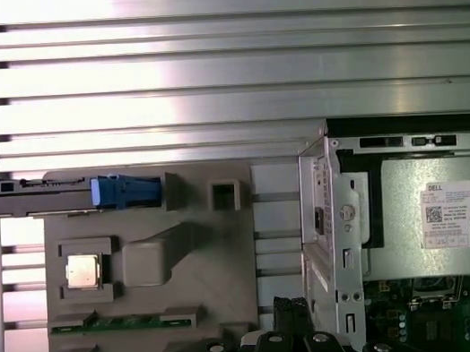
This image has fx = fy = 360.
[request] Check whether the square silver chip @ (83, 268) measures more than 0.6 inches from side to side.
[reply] Yes.
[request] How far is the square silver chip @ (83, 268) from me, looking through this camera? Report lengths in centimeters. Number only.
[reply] 35.4
